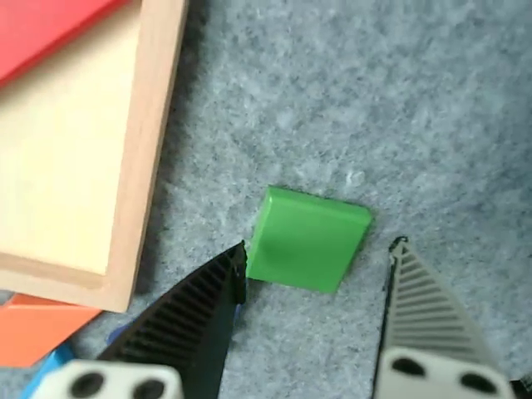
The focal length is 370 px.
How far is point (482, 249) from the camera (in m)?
0.139
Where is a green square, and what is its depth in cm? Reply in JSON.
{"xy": [307, 237], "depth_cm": 12.5}
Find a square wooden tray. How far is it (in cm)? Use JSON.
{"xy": [84, 116], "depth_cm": 11.2}
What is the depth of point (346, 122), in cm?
11.4
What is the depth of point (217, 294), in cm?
10.4
